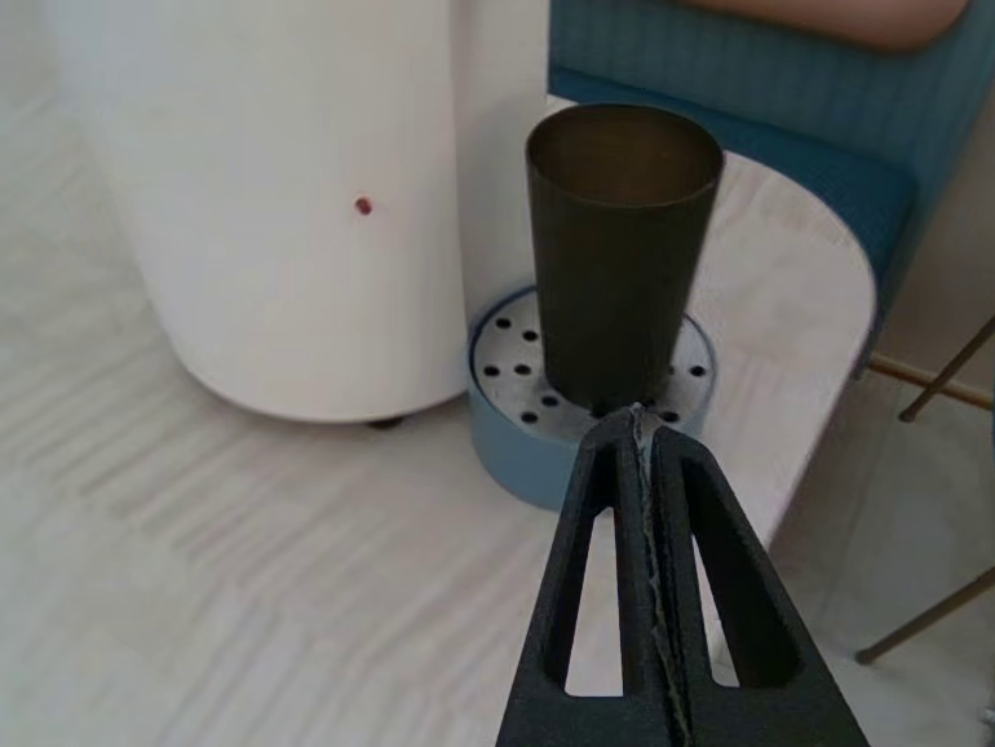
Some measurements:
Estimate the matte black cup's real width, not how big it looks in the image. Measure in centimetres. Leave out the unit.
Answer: 6.4
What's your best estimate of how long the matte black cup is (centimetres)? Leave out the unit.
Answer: 12.4
